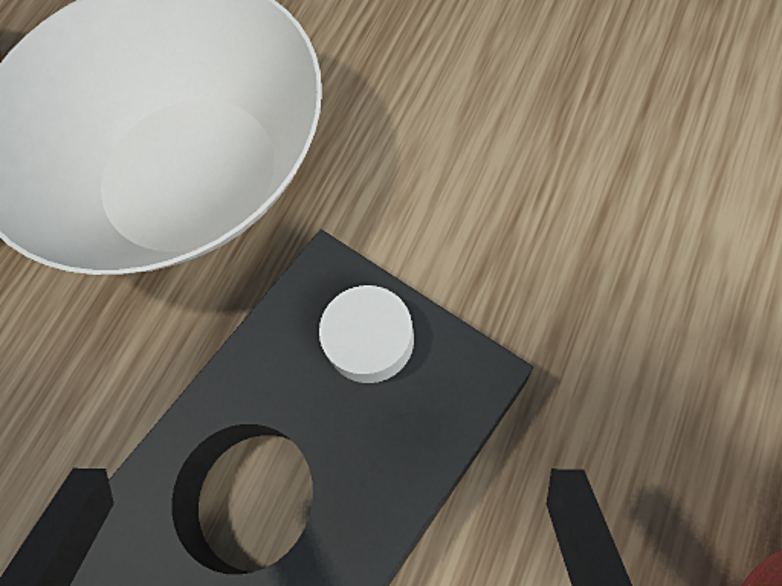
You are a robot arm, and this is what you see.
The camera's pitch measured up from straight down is 23 deg.
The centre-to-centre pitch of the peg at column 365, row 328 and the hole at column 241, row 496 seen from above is 6 cm.
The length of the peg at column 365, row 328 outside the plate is 1 cm.
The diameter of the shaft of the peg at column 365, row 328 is 3 cm.
